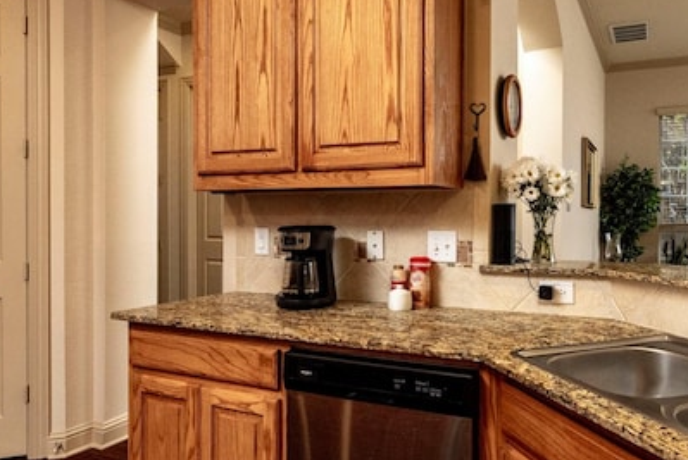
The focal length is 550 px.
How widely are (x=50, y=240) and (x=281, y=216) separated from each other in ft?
4.21

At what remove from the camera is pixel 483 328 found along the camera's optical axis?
66.9 inches

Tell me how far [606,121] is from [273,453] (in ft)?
19.5

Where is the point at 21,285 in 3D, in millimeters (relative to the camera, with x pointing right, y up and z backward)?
(-1576, -276, -3003)

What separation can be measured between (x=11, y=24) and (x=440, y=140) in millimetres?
2354

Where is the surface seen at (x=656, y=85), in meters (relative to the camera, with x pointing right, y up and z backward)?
(3.62, 1.69, -5.97)

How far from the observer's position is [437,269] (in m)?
2.14

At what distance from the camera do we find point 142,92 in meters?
3.34

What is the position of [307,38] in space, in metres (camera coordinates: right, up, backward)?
(-0.12, 0.69, -2.04)

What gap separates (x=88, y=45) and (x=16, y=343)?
5.15 ft

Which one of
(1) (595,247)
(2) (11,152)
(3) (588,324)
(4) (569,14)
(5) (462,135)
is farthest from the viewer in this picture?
(1) (595,247)

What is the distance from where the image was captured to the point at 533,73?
11.8 feet

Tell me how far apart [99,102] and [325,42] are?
1.65 meters

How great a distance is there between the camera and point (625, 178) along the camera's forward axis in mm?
5603

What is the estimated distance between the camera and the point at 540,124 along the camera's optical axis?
345 cm

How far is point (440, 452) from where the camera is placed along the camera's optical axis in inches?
56.5

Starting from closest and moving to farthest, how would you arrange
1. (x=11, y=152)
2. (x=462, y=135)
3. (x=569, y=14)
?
(x=462, y=135) → (x=11, y=152) → (x=569, y=14)

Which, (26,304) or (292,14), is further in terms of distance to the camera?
(26,304)

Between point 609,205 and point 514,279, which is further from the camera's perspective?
point 609,205

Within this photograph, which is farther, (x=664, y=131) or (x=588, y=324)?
(x=664, y=131)

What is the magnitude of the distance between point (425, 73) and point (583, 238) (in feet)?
10.7

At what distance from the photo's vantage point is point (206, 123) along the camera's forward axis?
7.56 feet

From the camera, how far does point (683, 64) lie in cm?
583
